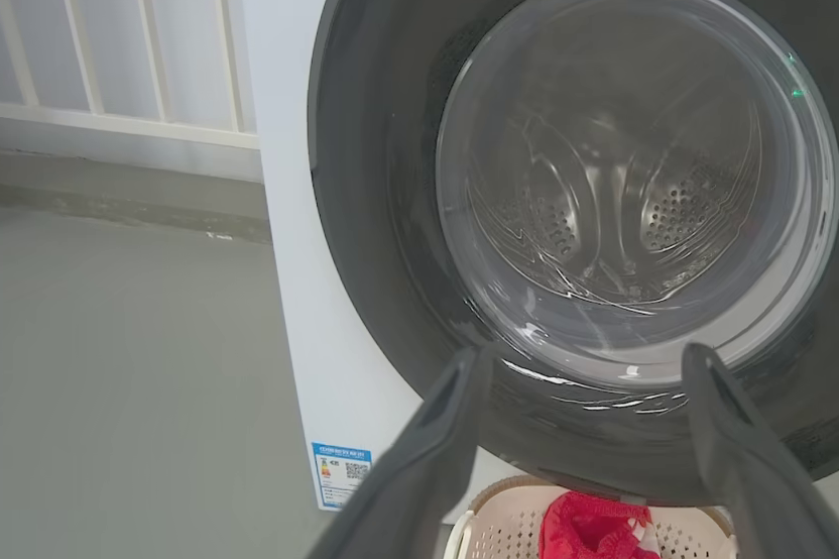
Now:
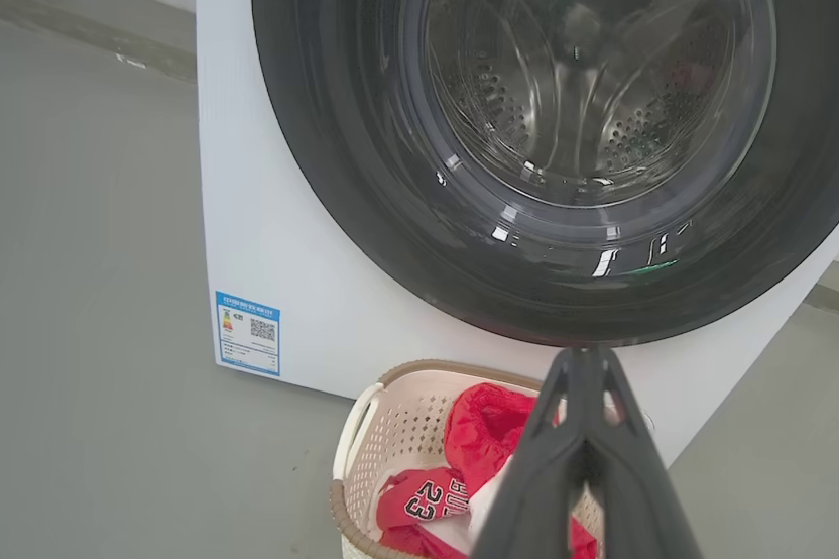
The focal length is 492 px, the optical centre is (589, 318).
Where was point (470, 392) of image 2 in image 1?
[557, 503]
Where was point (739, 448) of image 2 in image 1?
out of view
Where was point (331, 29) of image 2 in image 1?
[381, 203]
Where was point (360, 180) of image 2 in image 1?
[425, 325]
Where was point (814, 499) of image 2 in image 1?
out of view
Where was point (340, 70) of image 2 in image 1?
[394, 234]
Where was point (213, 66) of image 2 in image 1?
[287, 250]
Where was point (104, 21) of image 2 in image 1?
[193, 205]
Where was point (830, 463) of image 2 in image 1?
out of view
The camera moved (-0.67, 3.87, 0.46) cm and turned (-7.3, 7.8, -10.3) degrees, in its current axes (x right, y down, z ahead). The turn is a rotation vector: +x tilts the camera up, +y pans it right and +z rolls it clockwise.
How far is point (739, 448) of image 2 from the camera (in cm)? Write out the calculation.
Same point in image 1: out of view, so can't triangulate
Estimated depth ≈ 89.7 cm
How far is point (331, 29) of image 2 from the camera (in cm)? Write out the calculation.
Same point in image 1: (381, 203)
Lens distortion: too large to triangulate
Estimated depth ≈ 36.9 cm
